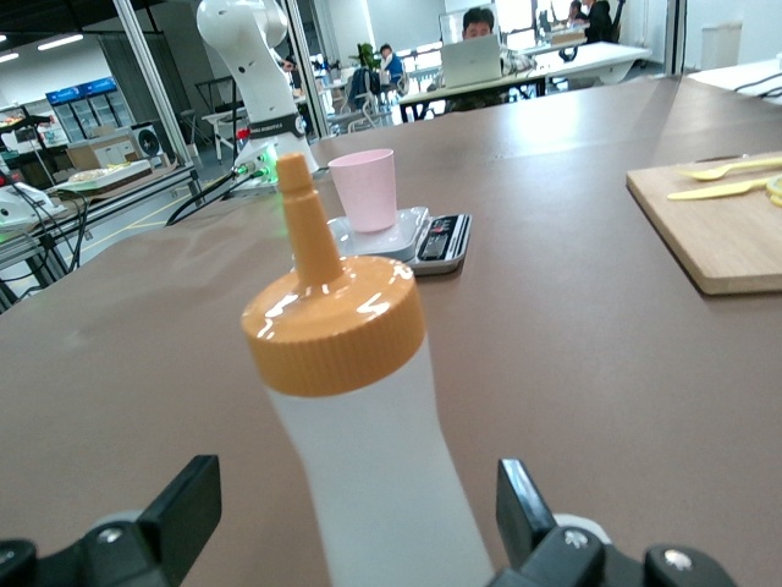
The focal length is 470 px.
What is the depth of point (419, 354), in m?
0.133
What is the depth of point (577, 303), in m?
0.404
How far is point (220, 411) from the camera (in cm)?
36.9
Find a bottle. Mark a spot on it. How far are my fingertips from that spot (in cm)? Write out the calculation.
Where the fingertips would meet: pixel (362, 467), depth ≈ 16.4 cm
Bottle: pixel (368, 465), depth ≈ 13.4 cm
Ahead = object depth - fingertip depth = 13.4 - 16.4 = -3.0 cm
Right of the fingertips ≈ 0.4 cm
Down from the fingertips ≈ -1.1 cm
Total distance = √(ahead² + right² + down²) = √((-3.0)² + 0.4² + (-1.1)²) = 3.2 cm
